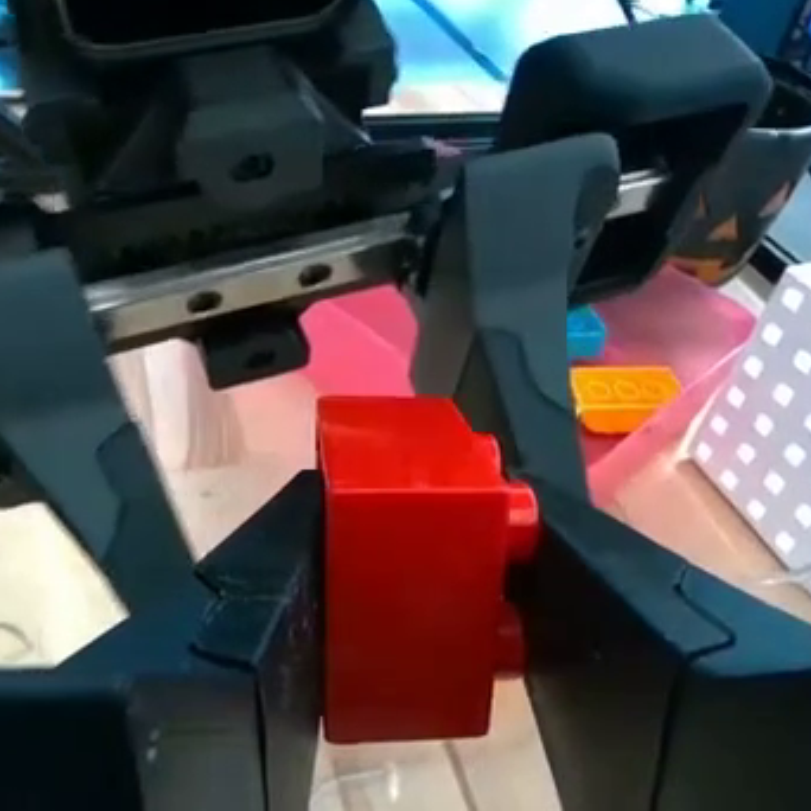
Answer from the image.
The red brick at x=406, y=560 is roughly 2 centimeters across.
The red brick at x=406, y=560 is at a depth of 8 centimeters.
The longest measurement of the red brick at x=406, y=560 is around 4 centimeters.
